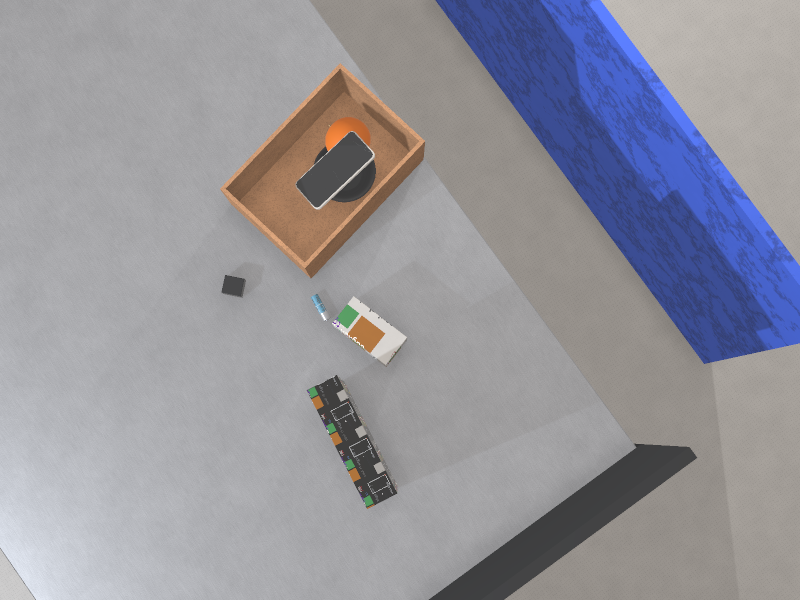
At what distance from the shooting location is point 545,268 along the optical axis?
11.154 feet

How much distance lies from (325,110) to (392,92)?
0.836m

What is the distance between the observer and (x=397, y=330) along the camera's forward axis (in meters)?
2.515

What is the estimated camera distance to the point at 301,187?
250.1 cm

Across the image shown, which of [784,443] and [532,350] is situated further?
[784,443]

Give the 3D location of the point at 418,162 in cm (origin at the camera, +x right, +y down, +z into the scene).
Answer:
(3.4, -24.9, 259.3)

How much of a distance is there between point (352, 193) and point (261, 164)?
18.0 centimetres

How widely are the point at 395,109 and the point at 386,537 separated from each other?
4.075ft

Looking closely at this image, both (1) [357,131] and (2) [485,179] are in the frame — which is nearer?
(1) [357,131]

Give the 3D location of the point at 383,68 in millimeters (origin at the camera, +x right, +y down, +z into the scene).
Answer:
(-40, -557, 3443)

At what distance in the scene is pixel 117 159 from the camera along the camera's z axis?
8.599 feet

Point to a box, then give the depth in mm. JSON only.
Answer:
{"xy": [369, 331], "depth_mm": 2515}

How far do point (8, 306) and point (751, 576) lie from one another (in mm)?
1812

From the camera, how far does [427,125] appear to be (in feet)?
11.255

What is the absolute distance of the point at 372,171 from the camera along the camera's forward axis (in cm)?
259.0

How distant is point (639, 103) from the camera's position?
2.509m

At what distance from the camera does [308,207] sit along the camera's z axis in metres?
2.610

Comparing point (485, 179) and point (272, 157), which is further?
point (485, 179)
